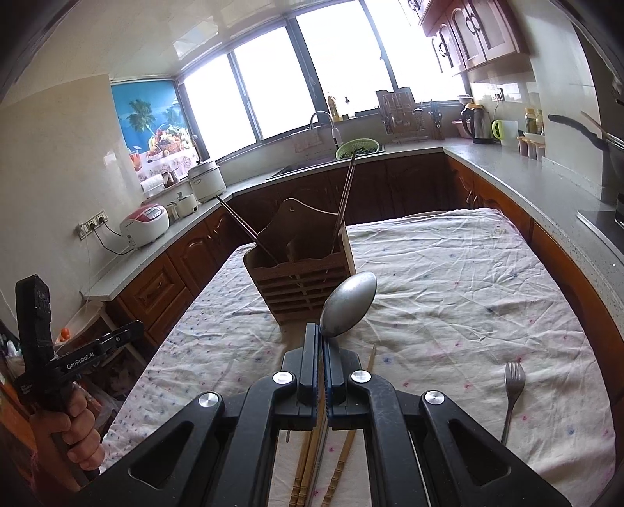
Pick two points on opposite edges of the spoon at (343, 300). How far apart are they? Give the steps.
Physical size ≈ 1.9 cm
Edge pixels: (332, 292), (363, 316)
Size in the image = √((363 - 332)² + (316 - 292)²) = 39 px
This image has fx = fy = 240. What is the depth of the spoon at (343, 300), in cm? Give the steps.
Depth = focal length × physical size / size in the image = 240 × 1.9 / 39 = 11.7 cm
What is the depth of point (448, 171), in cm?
112.5
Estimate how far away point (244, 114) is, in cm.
191.8
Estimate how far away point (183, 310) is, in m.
1.140
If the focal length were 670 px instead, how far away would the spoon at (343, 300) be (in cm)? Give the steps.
Depth = focal length × physical size / size in the image = 670 × 1.9 / 39 = 32.6 cm
